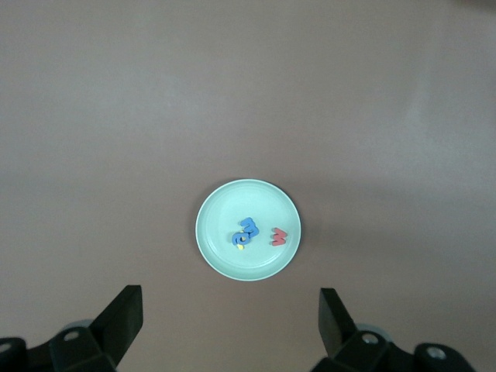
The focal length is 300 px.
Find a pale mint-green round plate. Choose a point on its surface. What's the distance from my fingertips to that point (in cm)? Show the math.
Where the fingertips would meet: at (231, 302), depth: about 16.4 cm
Pale mint-green round plate: at (243, 199), depth: about 58.2 cm
Forward = object depth - fingertip depth = 58.2 - 16.4 = 41.8 cm
Right of the fingertips: about -0.3 cm
Down from the fingertips: about -4.3 cm
Straight-line distance = sqrt(forward^2 + right^2 + down^2) = sqrt(41.8^2 + (-0.3)^2 + (-4.3)^2) = 42.0 cm
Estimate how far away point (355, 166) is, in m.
0.576
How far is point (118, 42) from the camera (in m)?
0.541
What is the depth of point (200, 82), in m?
0.552
